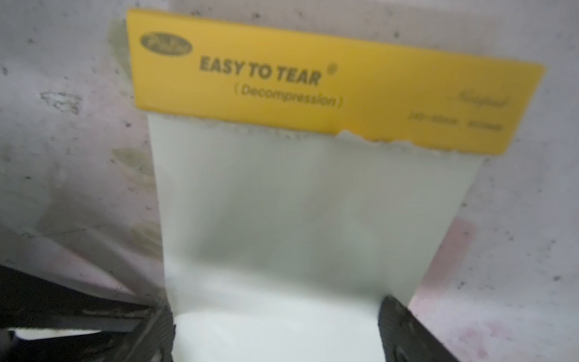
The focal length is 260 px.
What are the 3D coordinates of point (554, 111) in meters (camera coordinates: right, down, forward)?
(0.074, -0.018, 0.077)

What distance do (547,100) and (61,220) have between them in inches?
6.82

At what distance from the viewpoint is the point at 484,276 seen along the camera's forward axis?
104 millimetres

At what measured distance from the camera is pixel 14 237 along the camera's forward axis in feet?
0.35

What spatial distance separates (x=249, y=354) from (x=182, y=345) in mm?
31

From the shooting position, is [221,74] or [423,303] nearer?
[221,74]

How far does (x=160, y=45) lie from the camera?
0.207ft

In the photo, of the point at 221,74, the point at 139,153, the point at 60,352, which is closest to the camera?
the point at 221,74

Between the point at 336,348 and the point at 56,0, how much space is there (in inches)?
6.05

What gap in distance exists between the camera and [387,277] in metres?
0.10

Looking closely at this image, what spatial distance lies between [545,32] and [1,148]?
176mm

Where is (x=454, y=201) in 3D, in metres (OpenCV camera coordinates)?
(0.052, 0.006, 0.086)

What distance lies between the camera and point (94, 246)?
0.11m

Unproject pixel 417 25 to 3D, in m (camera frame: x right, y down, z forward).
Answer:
(0.033, -0.038, 0.068)

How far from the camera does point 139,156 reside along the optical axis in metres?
0.09

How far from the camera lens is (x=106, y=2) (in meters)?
0.07

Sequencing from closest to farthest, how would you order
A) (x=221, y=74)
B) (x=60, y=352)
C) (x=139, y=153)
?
(x=221, y=74) < (x=139, y=153) < (x=60, y=352)

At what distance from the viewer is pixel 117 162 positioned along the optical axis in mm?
89

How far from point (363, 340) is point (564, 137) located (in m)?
0.10

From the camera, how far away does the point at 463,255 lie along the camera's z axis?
0.10m

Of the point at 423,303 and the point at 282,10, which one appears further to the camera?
the point at 423,303

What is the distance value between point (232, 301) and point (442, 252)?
0.271ft

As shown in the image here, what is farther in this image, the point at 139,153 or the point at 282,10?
the point at 139,153
